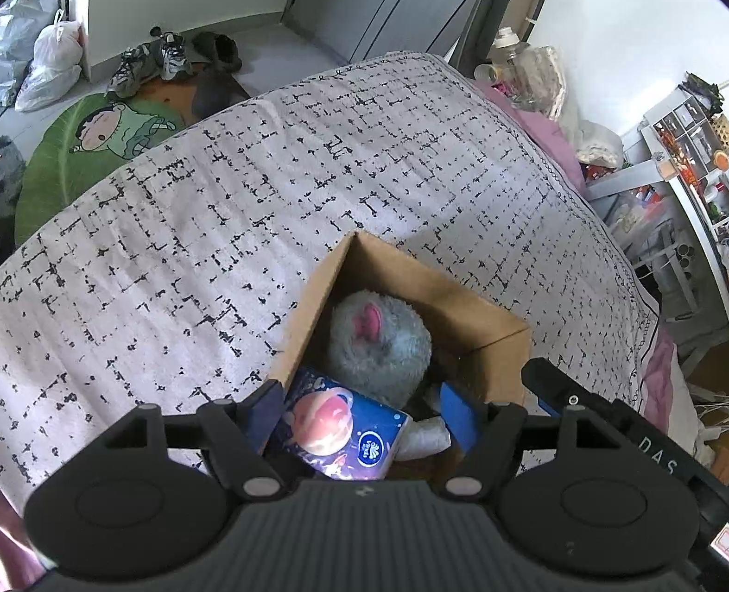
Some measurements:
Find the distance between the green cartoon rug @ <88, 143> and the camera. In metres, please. I'd say 0.666 metres.
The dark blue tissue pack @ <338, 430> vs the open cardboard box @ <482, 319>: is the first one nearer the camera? yes
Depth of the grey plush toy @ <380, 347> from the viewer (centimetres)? The camera is 22.6 centimetres from the grey plush toy @ <380, 347>.
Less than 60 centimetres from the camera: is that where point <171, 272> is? yes
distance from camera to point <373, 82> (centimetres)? Depth: 43.9 centimetres.
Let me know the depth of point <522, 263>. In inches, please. I'd estimate 16.4 inches.
